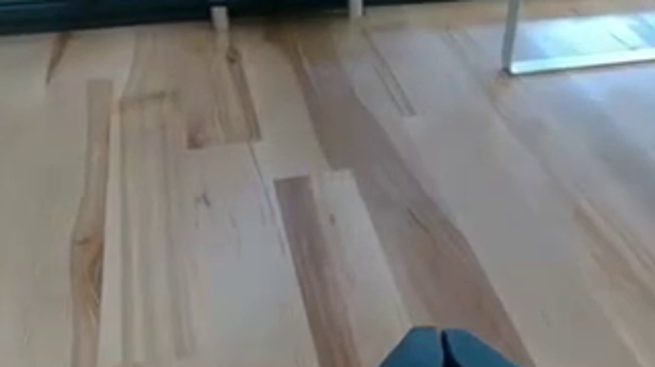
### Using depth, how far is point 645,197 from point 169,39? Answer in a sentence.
The distance is about 355 millimeters.

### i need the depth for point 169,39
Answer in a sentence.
The depth is 520 millimeters.

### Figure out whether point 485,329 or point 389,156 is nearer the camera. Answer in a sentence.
That would be point 485,329.

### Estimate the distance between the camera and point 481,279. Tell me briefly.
309 millimeters from the camera.

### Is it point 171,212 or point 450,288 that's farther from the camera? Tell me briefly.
Looks like point 171,212.

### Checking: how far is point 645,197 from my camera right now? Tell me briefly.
Depth: 357 millimeters.

